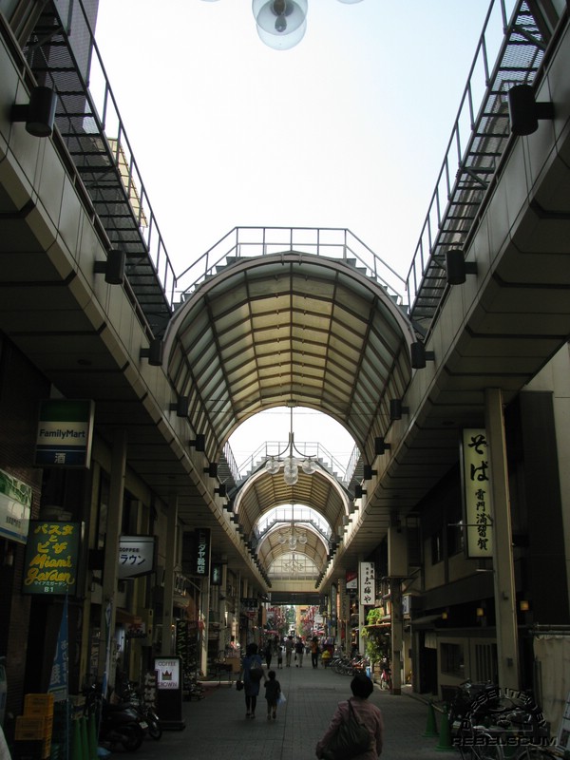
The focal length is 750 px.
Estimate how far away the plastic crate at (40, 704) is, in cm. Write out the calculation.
Edge pixels: (23, 704), (54, 704)
Actual size ≈ 41.1 cm
Size in the image = 54 − 23 = 31 px
Distance from the camera = focal length × actual size ÷ size in the image = 750 × 41.1 ÷ 31 = 994.4 cm
